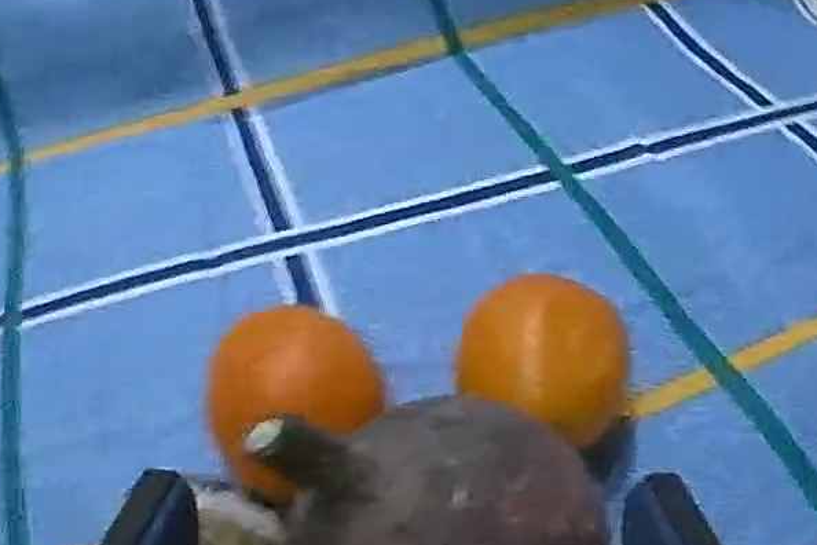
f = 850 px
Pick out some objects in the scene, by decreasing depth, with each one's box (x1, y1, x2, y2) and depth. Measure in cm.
orange fruit: [205, 304, 385, 504]; 15.6 cm
orange fruit: [455, 274, 630, 449]; 15.0 cm

